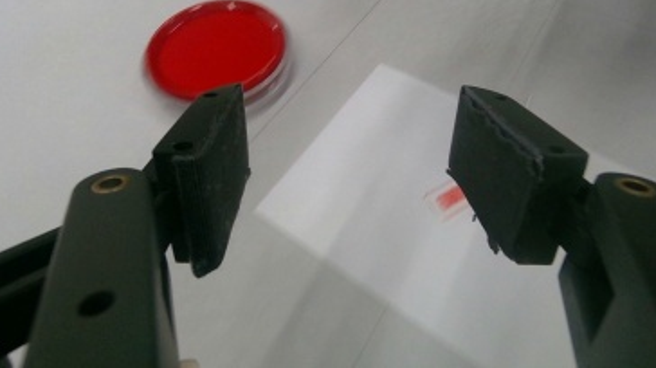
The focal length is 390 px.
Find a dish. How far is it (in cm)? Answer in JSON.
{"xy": [215, 46], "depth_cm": 21.3}
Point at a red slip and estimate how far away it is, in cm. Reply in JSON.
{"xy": [449, 199], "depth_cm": 16.8}
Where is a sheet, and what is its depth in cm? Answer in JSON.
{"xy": [375, 206], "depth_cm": 16.8}
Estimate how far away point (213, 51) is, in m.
0.211
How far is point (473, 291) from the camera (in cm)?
14.7
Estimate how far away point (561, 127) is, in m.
0.184
